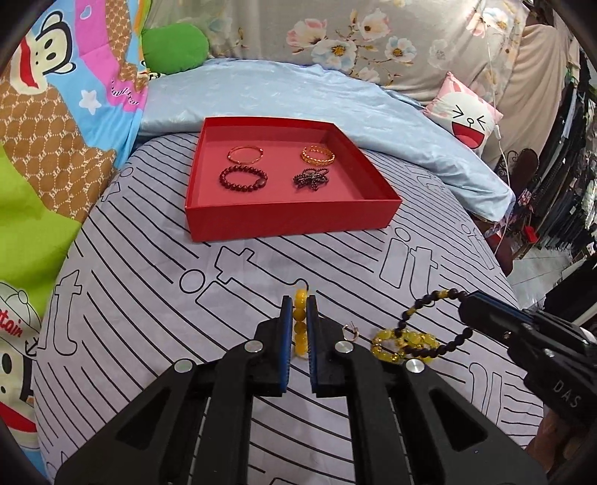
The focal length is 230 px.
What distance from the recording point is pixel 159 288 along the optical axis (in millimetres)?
183

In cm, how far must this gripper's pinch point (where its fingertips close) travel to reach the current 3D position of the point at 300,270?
9.9

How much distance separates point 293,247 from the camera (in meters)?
0.246

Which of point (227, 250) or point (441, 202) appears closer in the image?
point (227, 250)

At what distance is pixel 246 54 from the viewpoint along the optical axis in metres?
0.809

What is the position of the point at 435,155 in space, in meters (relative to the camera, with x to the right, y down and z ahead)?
(0.357, -0.226, 0.489)

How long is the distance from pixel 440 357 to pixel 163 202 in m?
0.370

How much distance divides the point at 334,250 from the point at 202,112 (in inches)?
14.12

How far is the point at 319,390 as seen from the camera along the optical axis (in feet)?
0.214

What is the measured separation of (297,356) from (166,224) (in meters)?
0.199

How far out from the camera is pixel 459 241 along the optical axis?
0.317 m

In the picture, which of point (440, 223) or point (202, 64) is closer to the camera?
point (440, 223)

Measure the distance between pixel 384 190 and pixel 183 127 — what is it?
37.0cm

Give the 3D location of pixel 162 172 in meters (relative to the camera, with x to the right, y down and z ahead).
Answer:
(-0.203, -0.104, 0.288)

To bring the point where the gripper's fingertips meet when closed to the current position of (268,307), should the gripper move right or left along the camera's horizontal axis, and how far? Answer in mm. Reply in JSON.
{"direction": "left", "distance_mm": 26}

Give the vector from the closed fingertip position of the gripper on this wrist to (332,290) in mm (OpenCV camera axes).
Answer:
(34, 12, 91)

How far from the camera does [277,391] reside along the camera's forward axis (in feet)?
0.218

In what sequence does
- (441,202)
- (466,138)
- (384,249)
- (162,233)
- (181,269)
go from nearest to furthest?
(181,269) < (162,233) < (384,249) < (441,202) < (466,138)

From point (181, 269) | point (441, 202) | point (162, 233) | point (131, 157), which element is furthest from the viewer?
point (441, 202)

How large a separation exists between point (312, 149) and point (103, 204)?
0.361 meters

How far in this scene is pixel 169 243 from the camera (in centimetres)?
21.8

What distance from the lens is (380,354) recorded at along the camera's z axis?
0.181 meters

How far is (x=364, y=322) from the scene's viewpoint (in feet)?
0.670

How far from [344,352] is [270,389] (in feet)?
0.097

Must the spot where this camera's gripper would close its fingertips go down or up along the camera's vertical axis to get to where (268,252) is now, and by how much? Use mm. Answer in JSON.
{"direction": "up", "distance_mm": 25}

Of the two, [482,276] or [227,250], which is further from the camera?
[482,276]

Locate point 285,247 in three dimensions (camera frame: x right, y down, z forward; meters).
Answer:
(-0.014, 0.005, 0.244)
